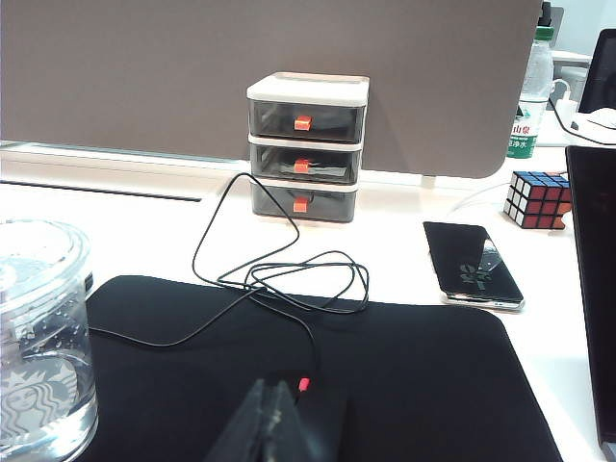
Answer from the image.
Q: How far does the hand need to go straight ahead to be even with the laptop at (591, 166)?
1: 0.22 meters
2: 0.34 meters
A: 1
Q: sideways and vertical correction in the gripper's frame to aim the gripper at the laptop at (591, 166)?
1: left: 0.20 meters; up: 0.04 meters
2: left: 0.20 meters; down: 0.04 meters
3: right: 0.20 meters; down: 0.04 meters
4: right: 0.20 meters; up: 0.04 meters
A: 3
